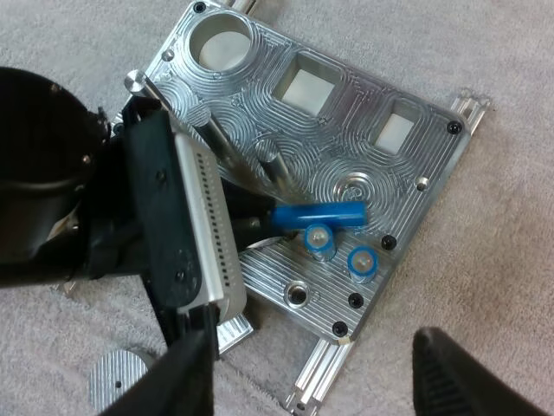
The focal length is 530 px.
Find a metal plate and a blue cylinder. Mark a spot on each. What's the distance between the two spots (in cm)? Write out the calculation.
Metal plate: pixel (333, 158), depth ≈ 38.3 cm
Blue cylinder: pixel (333, 214), depth ≈ 35.2 cm
Gap across the image ≈ 4.1 cm
Depth gap = 38.3 - 35.2 = 3.1 cm
Distance = √(gap across the image² + depth gap²) = √(4.1² + 3.1²) = 5.1 cm
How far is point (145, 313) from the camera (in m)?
0.436
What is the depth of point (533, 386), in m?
0.383
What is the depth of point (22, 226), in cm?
21.7
